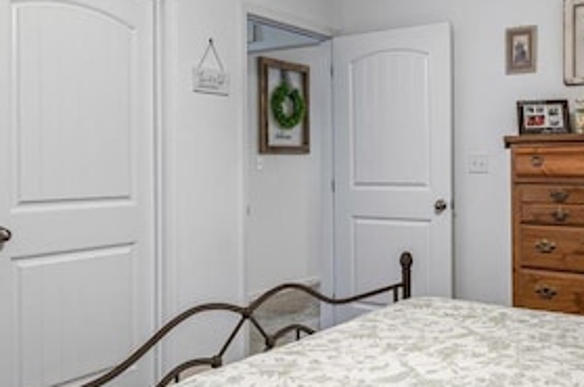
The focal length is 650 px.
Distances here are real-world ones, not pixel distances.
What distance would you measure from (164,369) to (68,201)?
2.99ft

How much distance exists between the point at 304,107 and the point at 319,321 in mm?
1746

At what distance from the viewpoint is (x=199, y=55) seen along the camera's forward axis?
325 centimetres

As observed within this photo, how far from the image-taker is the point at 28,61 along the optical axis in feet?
8.64

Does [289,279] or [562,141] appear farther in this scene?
[289,279]

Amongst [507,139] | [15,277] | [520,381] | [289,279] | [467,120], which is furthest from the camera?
[289,279]

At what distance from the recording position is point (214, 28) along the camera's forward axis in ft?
10.9

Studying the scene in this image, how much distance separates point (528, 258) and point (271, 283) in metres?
2.37

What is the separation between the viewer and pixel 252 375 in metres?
1.66

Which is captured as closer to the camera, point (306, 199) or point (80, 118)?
point (80, 118)

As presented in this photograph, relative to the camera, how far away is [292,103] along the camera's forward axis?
510 cm

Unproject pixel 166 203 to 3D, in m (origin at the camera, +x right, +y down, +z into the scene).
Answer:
(-0.57, 0.04, 3.11)

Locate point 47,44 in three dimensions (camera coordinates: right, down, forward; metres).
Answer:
(-0.97, -0.60, 2.70)

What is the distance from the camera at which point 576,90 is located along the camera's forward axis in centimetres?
333

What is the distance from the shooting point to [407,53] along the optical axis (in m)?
3.80

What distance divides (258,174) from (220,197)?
160 centimetres

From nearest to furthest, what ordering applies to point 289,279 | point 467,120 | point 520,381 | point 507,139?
point 520,381 → point 507,139 → point 467,120 → point 289,279

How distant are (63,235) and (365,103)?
1.98 meters

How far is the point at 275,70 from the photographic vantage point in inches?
197

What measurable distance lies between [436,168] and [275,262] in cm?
179

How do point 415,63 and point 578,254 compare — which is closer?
point 578,254

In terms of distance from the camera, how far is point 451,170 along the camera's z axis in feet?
12.2

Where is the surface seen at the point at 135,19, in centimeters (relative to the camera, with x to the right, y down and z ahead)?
(-70, -79, 302)
